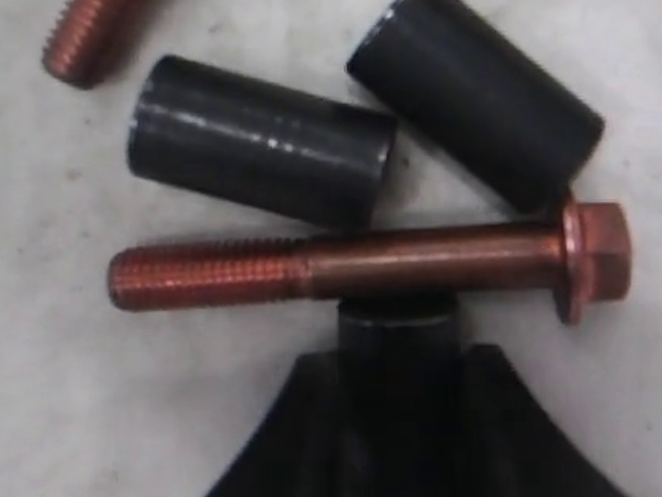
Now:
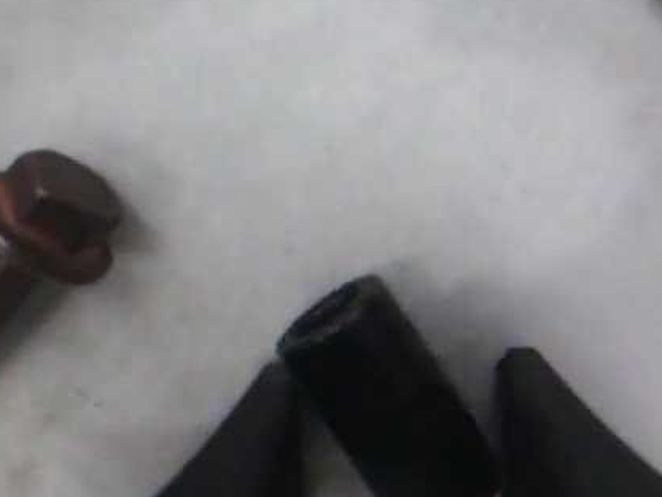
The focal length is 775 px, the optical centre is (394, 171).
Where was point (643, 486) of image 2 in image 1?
on the gripper
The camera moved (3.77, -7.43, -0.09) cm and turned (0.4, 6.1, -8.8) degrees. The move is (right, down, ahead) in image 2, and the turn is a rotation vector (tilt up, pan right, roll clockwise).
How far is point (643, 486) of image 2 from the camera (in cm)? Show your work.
Match in image 1: it moves with the camera, so can't triangulate
Depth by eye ≈ 8.0 cm
